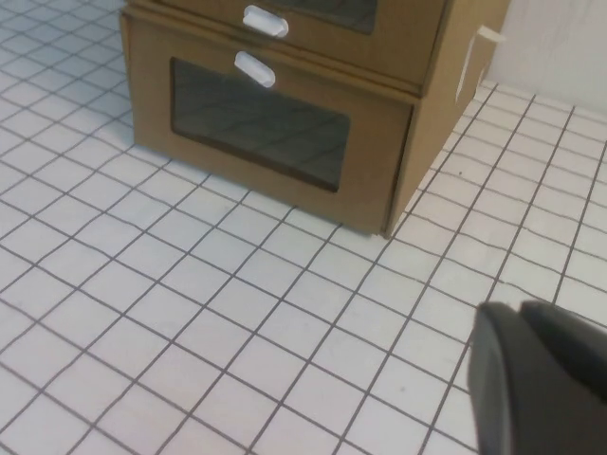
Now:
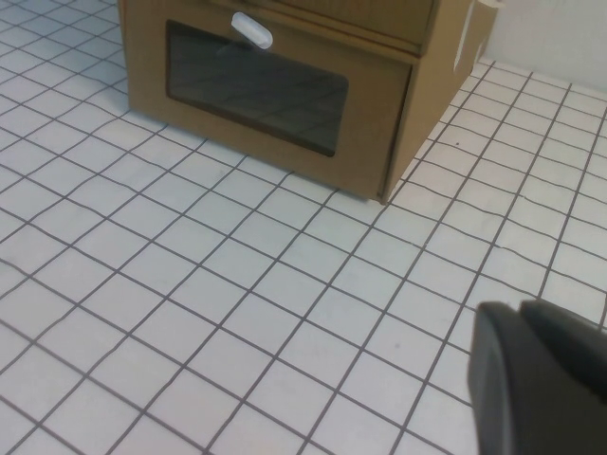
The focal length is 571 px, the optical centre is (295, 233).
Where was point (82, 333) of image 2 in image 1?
[89, 380]
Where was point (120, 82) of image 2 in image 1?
[126, 115]
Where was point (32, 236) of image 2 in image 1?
[39, 279]
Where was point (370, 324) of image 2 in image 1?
[375, 366]
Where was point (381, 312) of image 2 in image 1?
[386, 353]
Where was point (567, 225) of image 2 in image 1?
[571, 257]
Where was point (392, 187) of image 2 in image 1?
[395, 221]
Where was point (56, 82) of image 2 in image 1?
[62, 116]
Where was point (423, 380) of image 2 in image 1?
[429, 426]
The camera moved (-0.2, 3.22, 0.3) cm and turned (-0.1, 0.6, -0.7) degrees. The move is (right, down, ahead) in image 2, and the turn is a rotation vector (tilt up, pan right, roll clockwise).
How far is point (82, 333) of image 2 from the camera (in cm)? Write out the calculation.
Match in image 1: (89, 380)
Lens distortion: small
Without the rotation = (89, 380) rotated by (0.1, -0.6, 0.7) degrees = (81, 377)
Shift in y = 377 - 333 = 44 px
Pixels from centre = 377 - 233 = 144 px
Depth = (focal length * move down - pixels from centre * move ahead) / shift = (571 * 3.22 - 144 * 0.3) / 44 = (1838.62 - 43.2) / 44 = 1795.42 / 44 = 40.8 cm
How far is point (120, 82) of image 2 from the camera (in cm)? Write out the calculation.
Match in image 1: (126, 115)
Lens distortion: small
Without the rotation = (126, 115) rotated by (0.1, -0.6, 0.7) degrees = (121, 111)
Shift in y = 111 - 82 = 29 px
Pixels from centre = 111 - 233 = -122 px
Depth = (focal length * move down - pixels from centre * move ahead) / shift = (571 * 3.22 - (-122) * 0.3) / 29 = (1838.62 - (-36.6)) / 29 = 1875.22 / 29 = 64.7 cm
